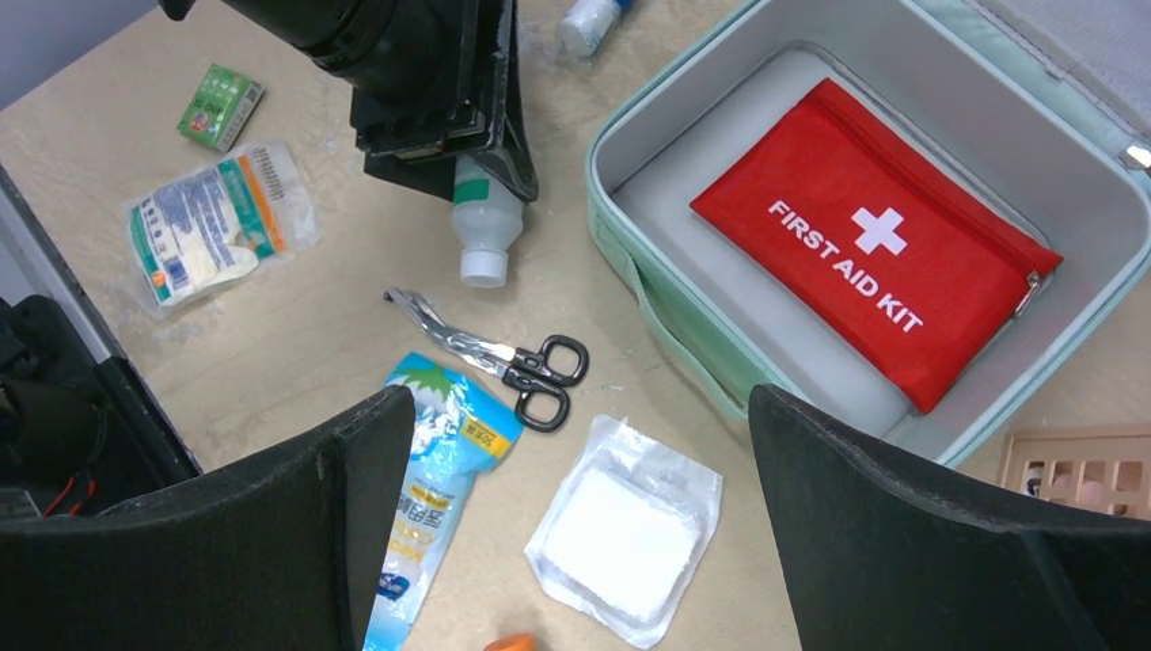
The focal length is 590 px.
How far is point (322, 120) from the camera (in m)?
0.429
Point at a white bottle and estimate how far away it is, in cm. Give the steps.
Position in the image: (485, 204)
Edge pixels: (452, 220), (521, 224)
Apparent size = √((521 − 452)² + (224 − 220)²) = 69 px
Real size ≈ 4.3 cm
Distance = focal length × real size ÷ apparent size = 590 × 4.3 ÷ 69 = 36.8 cm
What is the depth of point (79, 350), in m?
0.393
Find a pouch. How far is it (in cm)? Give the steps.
Position in the image: (908, 265)
Edge pixels: (767, 135), (993, 336)
Apparent size = √((993 − 767)² + (336 − 135)²) = 302 px
Real size ≈ 18.5 cm
Distance = focal length × real size ÷ apparent size = 590 × 18.5 ÷ 302 = 36.1 cm
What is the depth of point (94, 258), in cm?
41.5
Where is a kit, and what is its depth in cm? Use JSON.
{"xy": [869, 183], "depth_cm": 37.5}
